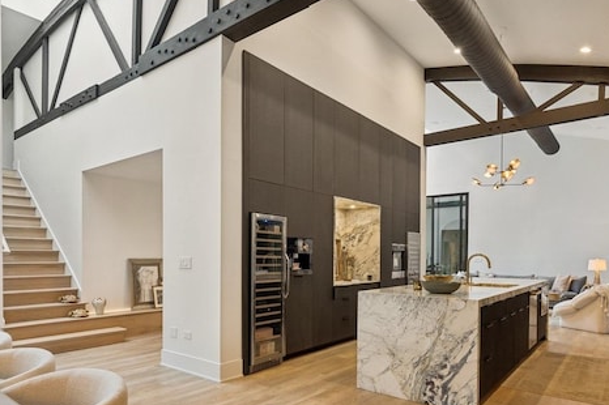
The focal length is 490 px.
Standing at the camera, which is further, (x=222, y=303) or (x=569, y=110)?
(x=569, y=110)

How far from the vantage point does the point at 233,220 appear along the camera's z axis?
4836 mm

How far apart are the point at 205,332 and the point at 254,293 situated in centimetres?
62

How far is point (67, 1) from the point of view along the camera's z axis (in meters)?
7.55

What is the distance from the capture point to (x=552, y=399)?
14.4 feet

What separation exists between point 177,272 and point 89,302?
2.49 meters

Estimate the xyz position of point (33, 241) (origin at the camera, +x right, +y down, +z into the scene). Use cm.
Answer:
(-429, 61, 739)

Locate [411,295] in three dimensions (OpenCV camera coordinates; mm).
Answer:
(897, 795, 4222)

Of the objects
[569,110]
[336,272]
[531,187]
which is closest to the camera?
[336,272]

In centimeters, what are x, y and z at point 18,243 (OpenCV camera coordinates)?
(-443, 64, 723)

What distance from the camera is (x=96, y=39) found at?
7011 mm

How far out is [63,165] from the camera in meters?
7.33

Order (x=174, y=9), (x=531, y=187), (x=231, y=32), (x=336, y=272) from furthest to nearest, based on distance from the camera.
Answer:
(x=531, y=187) > (x=336, y=272) > (x=174, y=9) > (x=231, y=32)

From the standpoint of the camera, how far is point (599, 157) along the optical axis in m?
11.8

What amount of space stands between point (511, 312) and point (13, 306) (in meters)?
6.06

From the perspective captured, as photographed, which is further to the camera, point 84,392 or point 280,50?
point 280,50

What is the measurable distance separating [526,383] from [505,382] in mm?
191

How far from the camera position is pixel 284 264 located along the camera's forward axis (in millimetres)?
5394

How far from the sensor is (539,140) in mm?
10845

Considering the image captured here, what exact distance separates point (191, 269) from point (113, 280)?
282 centimetres

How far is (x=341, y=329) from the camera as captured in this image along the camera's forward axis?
257 inches

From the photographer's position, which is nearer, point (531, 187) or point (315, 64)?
point (315, 64)

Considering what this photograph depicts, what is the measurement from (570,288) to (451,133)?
491 centimetres
